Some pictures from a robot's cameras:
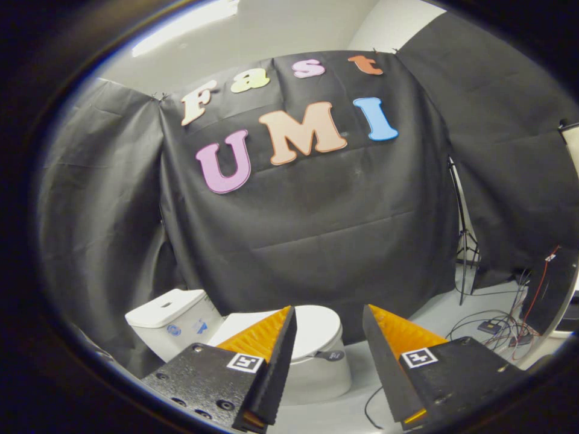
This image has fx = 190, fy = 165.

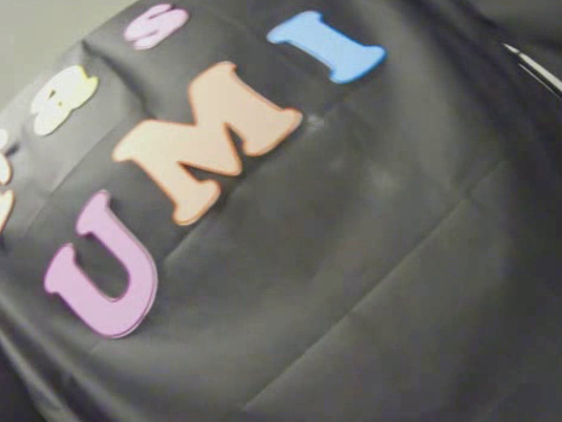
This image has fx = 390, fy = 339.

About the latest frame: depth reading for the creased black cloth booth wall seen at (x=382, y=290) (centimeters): 70.5
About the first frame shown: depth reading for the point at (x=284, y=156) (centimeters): 82.9
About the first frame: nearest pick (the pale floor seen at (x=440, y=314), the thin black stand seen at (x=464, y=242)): pale floor
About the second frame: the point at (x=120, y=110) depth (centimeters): 92.5
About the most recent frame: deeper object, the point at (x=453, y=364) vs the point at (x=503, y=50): point at (x=503, y=50)
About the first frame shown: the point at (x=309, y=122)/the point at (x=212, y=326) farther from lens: point at (x=309, y=122)
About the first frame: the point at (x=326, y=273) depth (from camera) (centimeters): 84.2
